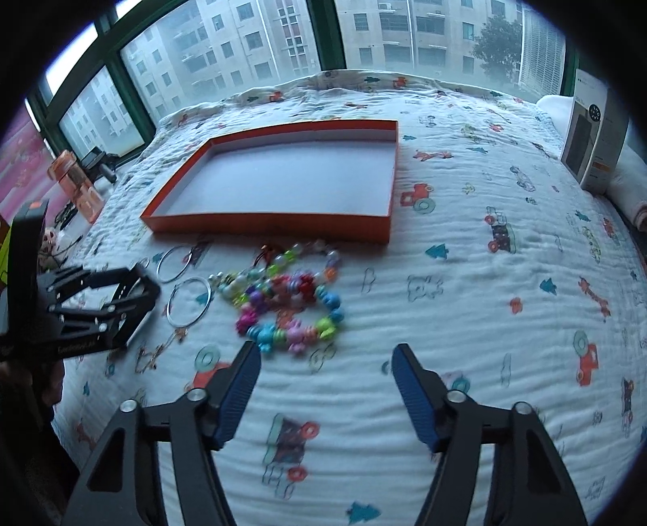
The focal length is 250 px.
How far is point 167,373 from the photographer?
0.523ft

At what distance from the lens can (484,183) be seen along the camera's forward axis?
21.5 centimetres

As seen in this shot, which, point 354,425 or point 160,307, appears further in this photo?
point 160,307

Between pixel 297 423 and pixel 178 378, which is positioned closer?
pixel 297 423

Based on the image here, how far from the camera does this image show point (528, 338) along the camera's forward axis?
0.13 m

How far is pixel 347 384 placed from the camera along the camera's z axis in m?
0.14

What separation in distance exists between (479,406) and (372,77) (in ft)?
1.85

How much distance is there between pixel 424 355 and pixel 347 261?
0.09 meters

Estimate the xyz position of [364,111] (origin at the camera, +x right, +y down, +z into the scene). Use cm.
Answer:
(6.7, -28.3, 34.5)

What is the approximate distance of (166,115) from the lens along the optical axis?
1.652 feet

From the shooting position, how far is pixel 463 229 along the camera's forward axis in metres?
0.19

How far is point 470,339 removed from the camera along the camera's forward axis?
13.9 centimetres

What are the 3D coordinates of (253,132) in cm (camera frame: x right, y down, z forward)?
(-10.8, -22.4, 31.8)

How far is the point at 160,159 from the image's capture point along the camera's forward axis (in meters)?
0.41

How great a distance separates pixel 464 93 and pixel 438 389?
0.58 m

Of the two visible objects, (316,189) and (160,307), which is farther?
(316,189)

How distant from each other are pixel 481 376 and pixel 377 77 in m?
0.55

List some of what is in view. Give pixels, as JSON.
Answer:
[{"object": "coloured bead bracelets", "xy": [291, 304]}]
